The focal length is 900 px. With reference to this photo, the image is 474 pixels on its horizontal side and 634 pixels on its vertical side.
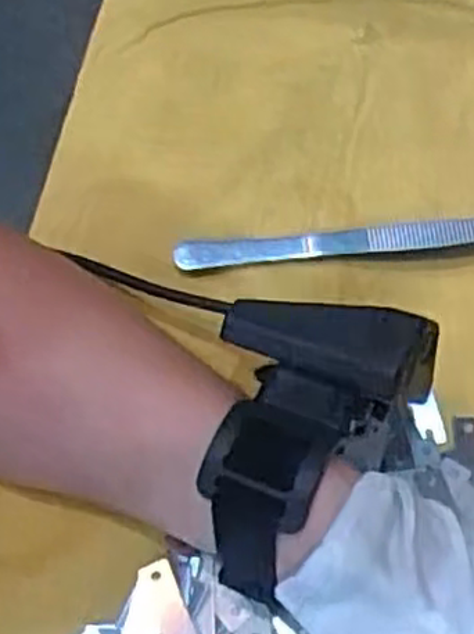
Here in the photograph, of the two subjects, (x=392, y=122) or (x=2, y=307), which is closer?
(x=2, y=307)

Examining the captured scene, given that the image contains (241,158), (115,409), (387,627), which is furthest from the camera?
(241,158)

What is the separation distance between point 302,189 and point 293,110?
0.113 ft

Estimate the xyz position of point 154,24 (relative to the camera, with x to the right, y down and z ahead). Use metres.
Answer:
(-0.039, -0.137, 0.416)

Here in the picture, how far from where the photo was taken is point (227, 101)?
390mm

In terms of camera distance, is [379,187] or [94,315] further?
[379,187]

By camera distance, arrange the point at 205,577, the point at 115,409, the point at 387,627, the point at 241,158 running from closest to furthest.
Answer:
the point at 387,627, the point at 115,409, the point at 205,577, the point at 241,158

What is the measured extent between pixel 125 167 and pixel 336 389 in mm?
152

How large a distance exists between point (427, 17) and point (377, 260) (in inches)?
5.17

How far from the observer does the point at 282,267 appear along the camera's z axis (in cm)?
36.7

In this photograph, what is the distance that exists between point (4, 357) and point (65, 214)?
3.96 inches

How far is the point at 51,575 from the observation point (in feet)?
1.071

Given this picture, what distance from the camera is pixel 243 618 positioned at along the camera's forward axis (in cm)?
31.7

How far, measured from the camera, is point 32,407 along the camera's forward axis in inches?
11.88

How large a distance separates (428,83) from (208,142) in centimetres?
9.9

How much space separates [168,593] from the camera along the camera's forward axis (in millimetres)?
324

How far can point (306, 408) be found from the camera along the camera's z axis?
295 millimetres

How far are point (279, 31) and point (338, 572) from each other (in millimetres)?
250

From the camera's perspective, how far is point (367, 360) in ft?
0.959

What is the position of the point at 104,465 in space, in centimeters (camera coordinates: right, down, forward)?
(-4.4, 5.0, 30.2)

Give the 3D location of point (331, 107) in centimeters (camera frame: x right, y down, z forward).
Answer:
(4.1, -9.0, 38.4)

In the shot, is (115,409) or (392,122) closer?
(115,409)

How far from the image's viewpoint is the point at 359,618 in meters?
0.256
